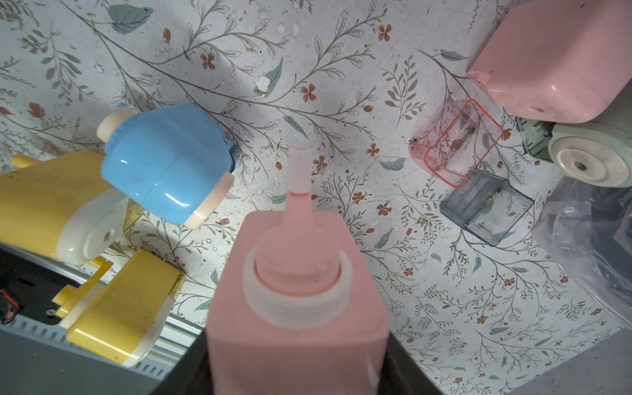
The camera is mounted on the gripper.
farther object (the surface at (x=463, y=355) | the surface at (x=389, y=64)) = The surface at (x=463, y=355)
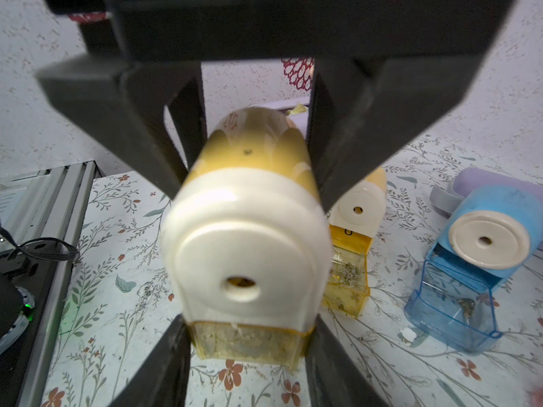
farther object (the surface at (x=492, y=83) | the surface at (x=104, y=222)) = The surface at (x=492, y=83)
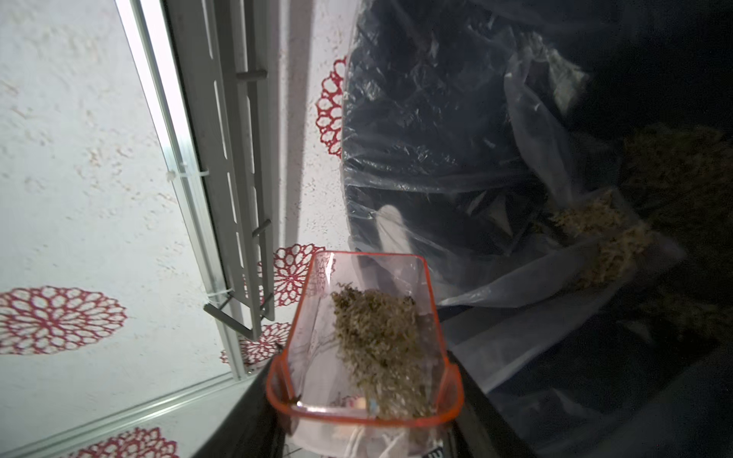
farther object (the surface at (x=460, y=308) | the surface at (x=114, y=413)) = The surface at (x=114, y=413)
